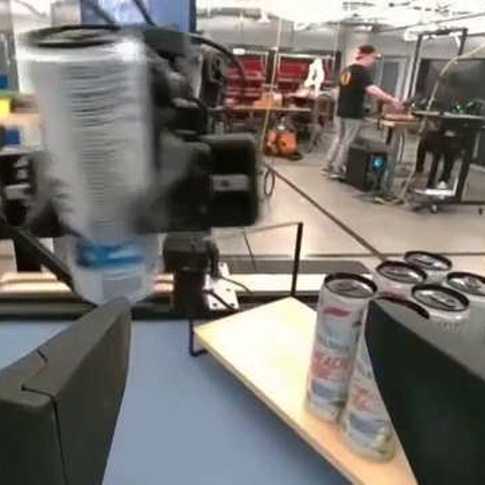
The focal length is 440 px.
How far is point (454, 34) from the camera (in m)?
4.76
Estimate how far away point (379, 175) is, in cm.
486.4
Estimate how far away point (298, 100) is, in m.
5.36
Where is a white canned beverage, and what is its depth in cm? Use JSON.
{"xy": [398, 275], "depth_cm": 46.1}
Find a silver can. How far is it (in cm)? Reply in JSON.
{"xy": [431, 262], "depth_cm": 49.8}
